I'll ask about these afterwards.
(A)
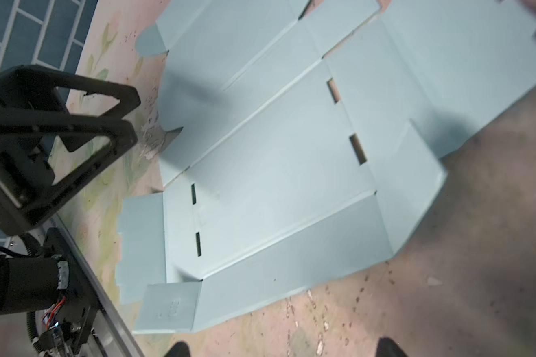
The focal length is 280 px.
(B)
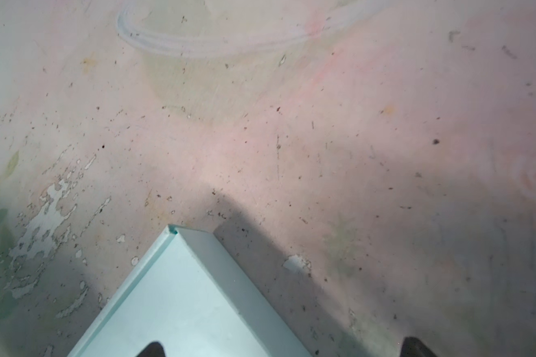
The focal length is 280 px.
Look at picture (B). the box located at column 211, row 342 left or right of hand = left
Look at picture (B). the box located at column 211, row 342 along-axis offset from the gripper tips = 0.03 m
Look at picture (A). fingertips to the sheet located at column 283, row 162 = 0.13 m
